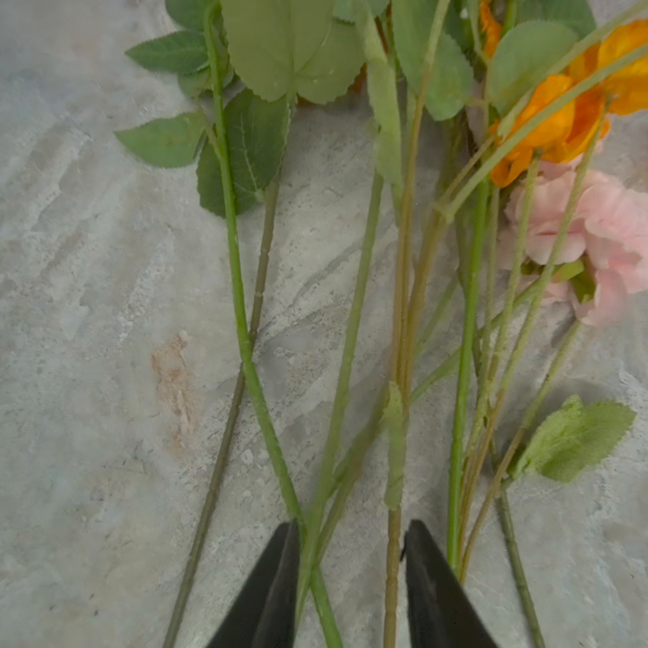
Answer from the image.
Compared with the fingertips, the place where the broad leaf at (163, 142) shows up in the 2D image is higher.
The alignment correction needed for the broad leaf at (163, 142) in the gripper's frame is 10.7 centimeters left and 8.6 centimeters up.
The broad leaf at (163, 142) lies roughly 22.3 centimeters from the fingertips.
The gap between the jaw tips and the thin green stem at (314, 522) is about 7.7 centimeters.
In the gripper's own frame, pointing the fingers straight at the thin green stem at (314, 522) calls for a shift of 1.5 centimeters left and 5.8 centimeters down.
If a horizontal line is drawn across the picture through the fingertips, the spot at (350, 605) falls below it.
